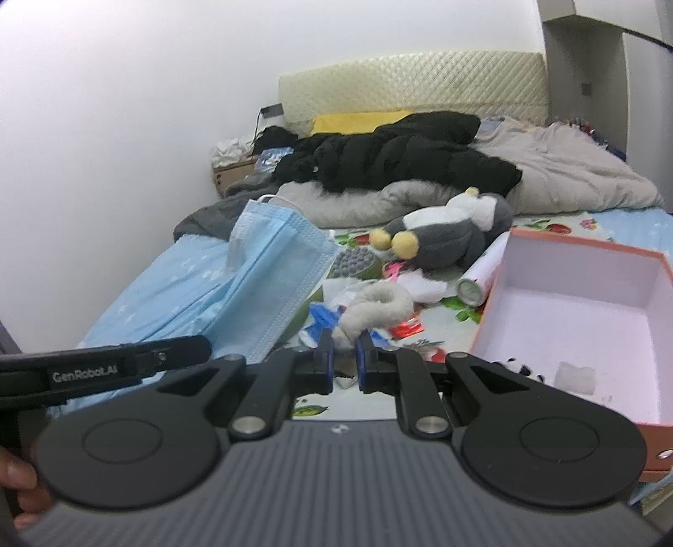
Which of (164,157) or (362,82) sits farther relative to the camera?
(362,82)

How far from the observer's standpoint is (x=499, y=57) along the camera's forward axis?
1.515 m

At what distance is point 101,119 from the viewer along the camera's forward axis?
107.3 centimetres

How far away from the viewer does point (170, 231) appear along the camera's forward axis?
161.8 centimetres

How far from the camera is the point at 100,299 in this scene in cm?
116.4

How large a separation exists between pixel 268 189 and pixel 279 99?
125.4cm

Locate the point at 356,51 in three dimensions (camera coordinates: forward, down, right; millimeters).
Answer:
(1781, -1441, 108)

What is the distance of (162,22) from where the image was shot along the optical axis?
4.076 feet

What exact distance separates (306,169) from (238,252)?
2.856 feet

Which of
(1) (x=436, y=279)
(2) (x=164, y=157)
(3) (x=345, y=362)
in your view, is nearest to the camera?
(3) (x=345, y=362)

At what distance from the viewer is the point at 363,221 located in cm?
83.6

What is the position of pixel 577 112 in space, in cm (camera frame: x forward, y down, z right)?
(154.0, -106.3, 167.3)

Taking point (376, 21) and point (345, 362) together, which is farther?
point (376, 21)

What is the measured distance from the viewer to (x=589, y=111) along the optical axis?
1.502m

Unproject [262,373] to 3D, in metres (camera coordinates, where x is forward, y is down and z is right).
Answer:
(0.090, 0.034, -0.024)

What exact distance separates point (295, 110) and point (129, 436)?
7.551 feet

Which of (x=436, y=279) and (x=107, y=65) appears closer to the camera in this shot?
(x=436, y=279)

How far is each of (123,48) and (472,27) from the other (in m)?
2.131

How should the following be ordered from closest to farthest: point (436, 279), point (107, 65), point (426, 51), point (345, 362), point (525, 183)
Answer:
point (345, 362), point (436, 279), point (525, 183), point (107, 65), point (426, 51)

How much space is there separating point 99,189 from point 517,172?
167.5cm

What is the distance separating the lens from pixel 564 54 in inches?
53.16

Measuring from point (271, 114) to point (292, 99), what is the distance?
22.5 cm

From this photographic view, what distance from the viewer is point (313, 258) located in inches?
8.41
